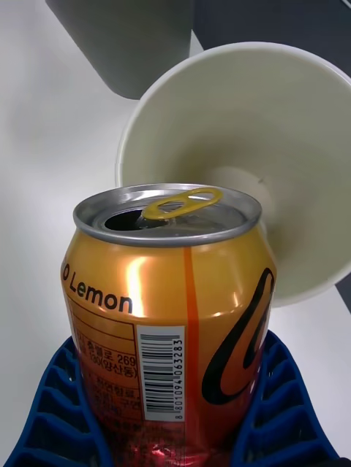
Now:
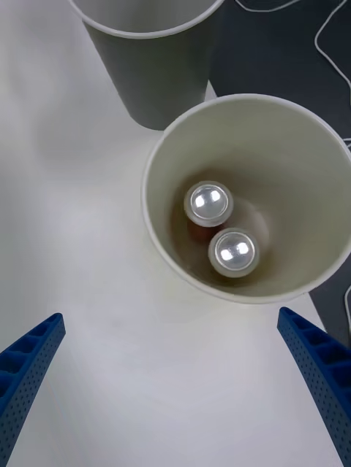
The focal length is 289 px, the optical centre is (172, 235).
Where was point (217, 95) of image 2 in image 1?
[203, 47]
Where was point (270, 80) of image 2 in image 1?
[264, 23]
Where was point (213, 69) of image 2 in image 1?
[196, 17]
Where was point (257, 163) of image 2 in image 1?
[256, 128]
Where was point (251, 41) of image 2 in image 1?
out of view
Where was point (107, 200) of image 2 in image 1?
[92, 184]
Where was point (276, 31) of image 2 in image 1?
out of view
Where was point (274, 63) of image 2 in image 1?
out of view
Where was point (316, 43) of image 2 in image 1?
out of view
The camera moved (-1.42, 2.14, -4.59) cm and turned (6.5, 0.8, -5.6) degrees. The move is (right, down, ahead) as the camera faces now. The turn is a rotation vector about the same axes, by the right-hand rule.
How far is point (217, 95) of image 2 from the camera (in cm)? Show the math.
Match in image 1: (203, 47)
Lens distortion: too large to triangulate
Depth by eye: about 57.3 cm
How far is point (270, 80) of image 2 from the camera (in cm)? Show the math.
Match in image 1: (264, 23)
Lens distortion: too large to triangulate
Depth by eye: about 58.3 cm
